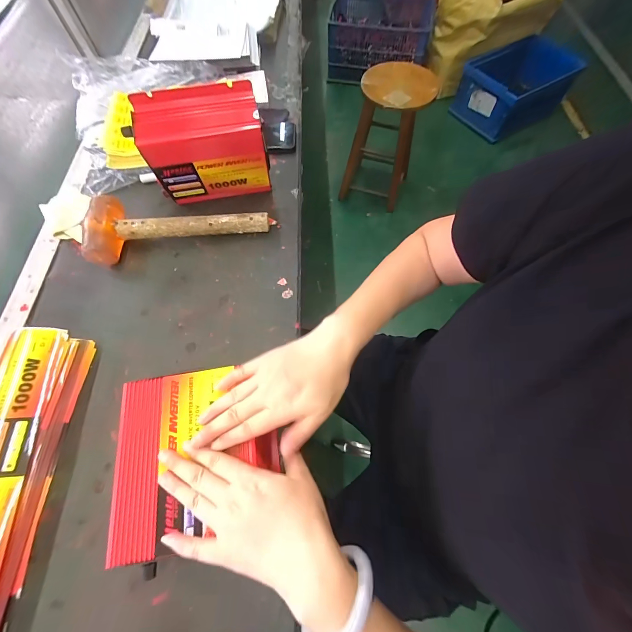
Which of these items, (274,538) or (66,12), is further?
(66,12)

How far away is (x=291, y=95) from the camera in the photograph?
0.659m

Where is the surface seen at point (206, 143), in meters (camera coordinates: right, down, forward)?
(-0.150, -0.237, 0.412)

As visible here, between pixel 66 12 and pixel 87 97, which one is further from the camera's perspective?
pixel 87 97

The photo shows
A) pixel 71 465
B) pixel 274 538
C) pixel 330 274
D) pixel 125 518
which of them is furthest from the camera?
pixel 330 274

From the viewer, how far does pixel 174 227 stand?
46.3cm

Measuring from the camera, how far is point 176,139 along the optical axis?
1.310 ft

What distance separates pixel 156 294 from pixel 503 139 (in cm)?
178.5

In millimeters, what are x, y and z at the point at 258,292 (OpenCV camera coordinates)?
(-87, -36, 458)

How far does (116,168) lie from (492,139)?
168.5cm

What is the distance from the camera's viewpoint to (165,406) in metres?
0.327

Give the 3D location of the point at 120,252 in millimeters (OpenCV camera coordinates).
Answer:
(-302, -97, 461)

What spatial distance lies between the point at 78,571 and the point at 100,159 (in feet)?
1.997

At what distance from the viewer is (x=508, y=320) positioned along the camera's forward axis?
0.734ft

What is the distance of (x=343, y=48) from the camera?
1647mm

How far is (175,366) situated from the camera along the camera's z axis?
0.408 metres

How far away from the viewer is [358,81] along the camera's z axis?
1.782m

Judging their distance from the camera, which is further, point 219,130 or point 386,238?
point 386,238

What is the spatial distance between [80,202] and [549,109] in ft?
6.440

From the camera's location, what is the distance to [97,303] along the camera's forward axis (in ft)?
1.459

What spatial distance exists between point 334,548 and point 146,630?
0.744ft

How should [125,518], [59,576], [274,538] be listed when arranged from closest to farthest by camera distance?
[274,538], [125,518], [59,576]

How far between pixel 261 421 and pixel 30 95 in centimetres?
87.9
